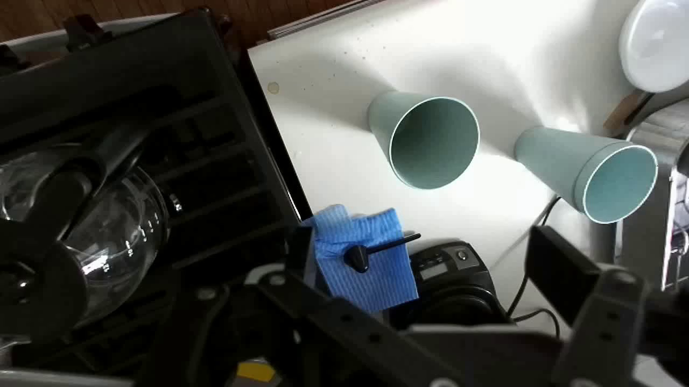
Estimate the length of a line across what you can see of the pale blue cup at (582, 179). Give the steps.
Actual size ≈ 8.4 cm
Edge pixels: (577, 210), (590, 135)
Size in pixels = sqrt((590 - 577)^2 + (210 - 135)^2) = 76 px
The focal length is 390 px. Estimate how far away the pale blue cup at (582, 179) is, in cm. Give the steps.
Distance from the camera = focal length * actual size / size in pixels = 390 * 8.4 / 76 = 43.1 cm
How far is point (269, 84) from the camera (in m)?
0.426
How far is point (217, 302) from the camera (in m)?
0.104
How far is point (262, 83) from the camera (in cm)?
42.4
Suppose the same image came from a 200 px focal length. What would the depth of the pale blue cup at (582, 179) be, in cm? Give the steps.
Distance from the camera = focal length * actual size / size in pixels = 200 * 8.4 / 76 = 22.1 cm
